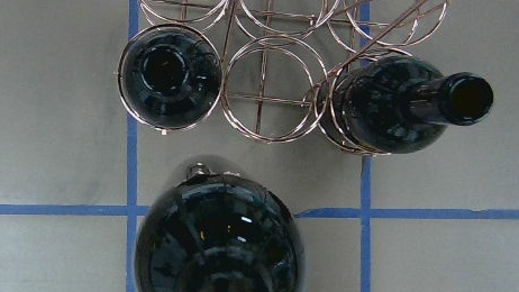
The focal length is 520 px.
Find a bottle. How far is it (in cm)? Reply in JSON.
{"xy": [391, 106], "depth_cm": 35.6}
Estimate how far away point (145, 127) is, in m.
0.53
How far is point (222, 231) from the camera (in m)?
0.20
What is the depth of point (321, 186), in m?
0.53
